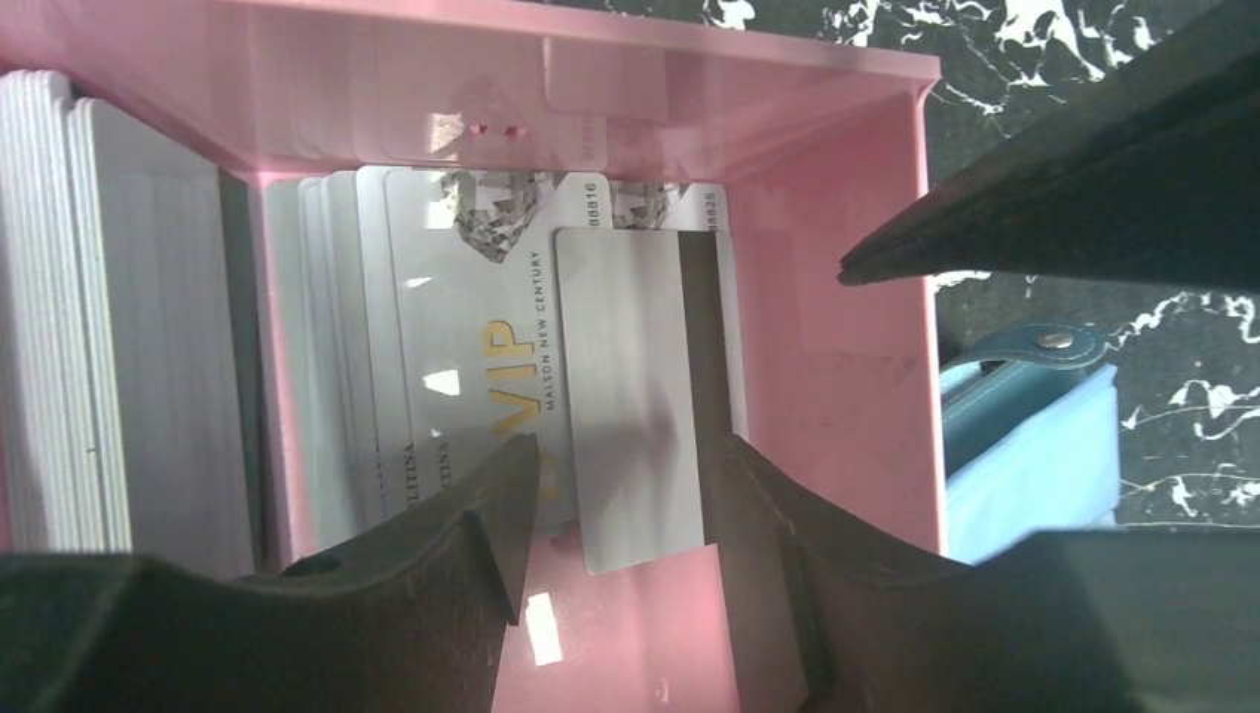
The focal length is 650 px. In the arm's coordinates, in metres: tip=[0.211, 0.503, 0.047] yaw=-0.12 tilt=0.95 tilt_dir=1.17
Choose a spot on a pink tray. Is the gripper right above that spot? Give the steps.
Pink tray: pixel (294, 85)
Going straight down, the gripper lands at: (583, 436)
Gap right in the picture ≈ -0.061 m
Gap up in the picture ≈ 0.059 m
Picture right, in the arm's axes = (cos(yaw), sin(yaw)) = (cos(-0.12), sin(-0.12)) = (0.993, -0.120)
Picture up, in the arm's axes = (-sin(yaw), cos(yaw)) = (0.120, 0.993)
Move = gap right × picture right + gap up × picture up = -0.061 × (0.993, -0.120) + 0.059 × (0.120, 0.993) = (-0.053, 0.066) m
Target = tip + move = (0.211, 0.503) + (-0.053, 0.066) = (0.158, 0.569) m
Length of the move = √((-0.053)² + 0.066²) = 0.085 m
Lined up (within 0.02 m)? 0.085 ≥ 0.02, so no
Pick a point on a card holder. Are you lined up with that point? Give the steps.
Card holder: pixel (1030, 424)
Going straight down, the gripper lands at: (583, 436)
Gap right in the picture ≈ 0.149 m
Gap up in the picture ≈ -0.001 m
Picture right, in the arm's axes = (cos(yaw), sin(yaw)) = (cos(-0.12), sin(-0.12)) = (0.993, -0.120)
Picture up, in the arm's axes = (-sin(yaw), cos(yaw)) = (0.120, 0.993)
Move = gap right × picture right + gap up × picture up = 0.149 × (0.993, -0.120) + (-0.001) × (0.120, 0.993) = (0.148, -0.019) m
Target = tip + move = (0.211, 0.503) + (0.148, -0.019) = (0.359, 0.484) m
Length of the move = √(0.148² + (-0.019)²) = 0.149 m
Lined up (within 0.02 m)? 0.149 ≥ 0.02, so no
